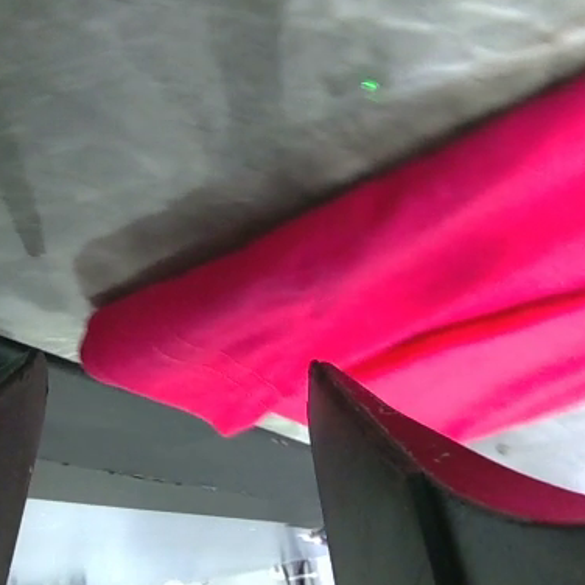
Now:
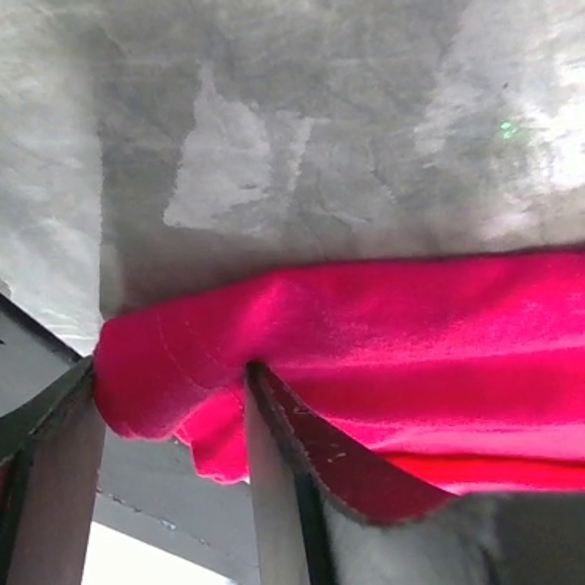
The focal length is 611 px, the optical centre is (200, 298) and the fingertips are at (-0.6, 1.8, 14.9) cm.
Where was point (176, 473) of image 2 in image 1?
[199, 440]
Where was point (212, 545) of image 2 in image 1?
[255, 494]
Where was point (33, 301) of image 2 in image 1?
[36, 335]
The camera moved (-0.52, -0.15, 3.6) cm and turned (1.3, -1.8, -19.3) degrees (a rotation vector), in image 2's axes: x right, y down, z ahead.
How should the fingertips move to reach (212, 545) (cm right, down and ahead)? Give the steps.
In image 1: (255, 494)
Lens distortion: small
Corrected for the turn = (255, 494) rotated by (-1.3, 1.8, 19.3) degrees = (204, 520)
Disparity in y = 520 − 545 = -25 px
Pixels from centre = 520 − 298 = 222 px
Depth = (focal length × move down − pixels from centre × move ahead) / disparity = (611 × (-0.15) − 222 × 3.6) / (-25) = (-91.65 − 799.2) / (-25) = -890.85 / (-25) = 35.6 cm
Right of the camera = (x − centre x) × depth / focal length = (212 − 200) × 35.6 / 611 = 0.7 cm
Down from the camera = (y − centre y) × depth / focal length = (545 − 298) × 35.6 / 611 = 14.4 cm
Offset = (right, down, depth) − fingertips = (0.7, 14.4, 35.6) − (-0.6, 1.8, 14.9) = (1.3, 12.6, 20.7) cm
Between the fingers? no
